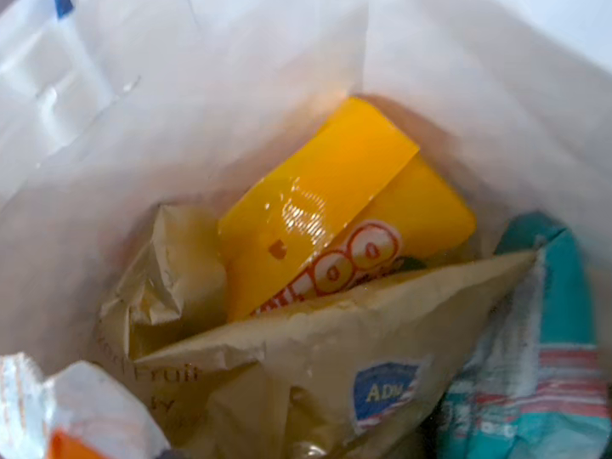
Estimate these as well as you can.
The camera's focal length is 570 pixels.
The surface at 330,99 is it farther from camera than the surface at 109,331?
yes
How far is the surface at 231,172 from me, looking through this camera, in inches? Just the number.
9.9
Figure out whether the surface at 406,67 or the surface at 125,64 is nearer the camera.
surface at 125,64
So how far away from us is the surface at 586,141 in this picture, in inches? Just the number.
8.4
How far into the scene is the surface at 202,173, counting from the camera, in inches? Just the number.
9.5
